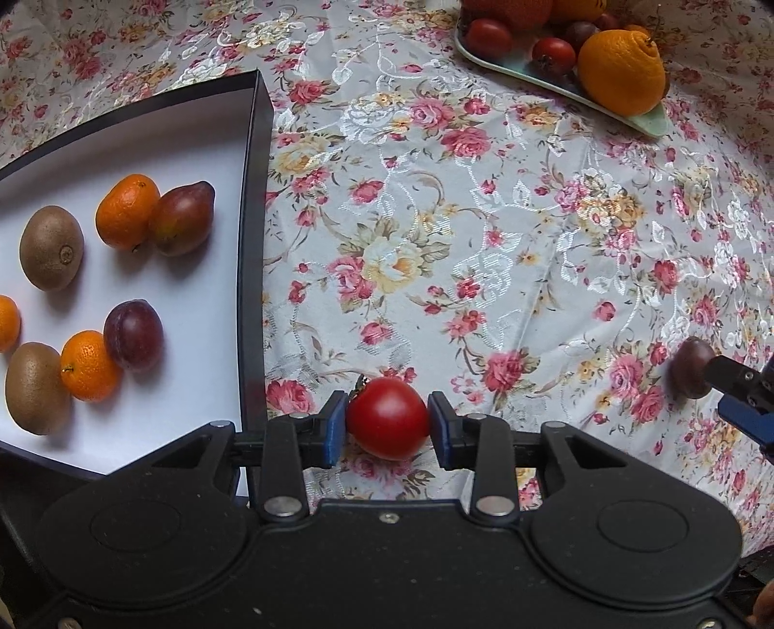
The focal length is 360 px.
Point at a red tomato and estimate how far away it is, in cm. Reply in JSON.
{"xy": [388, 420], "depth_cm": 13.3}
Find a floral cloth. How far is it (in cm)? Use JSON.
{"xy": [468, 234], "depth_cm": 18.6}
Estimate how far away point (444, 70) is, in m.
0.202
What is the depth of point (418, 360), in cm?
17.6
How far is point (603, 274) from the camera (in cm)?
18.7
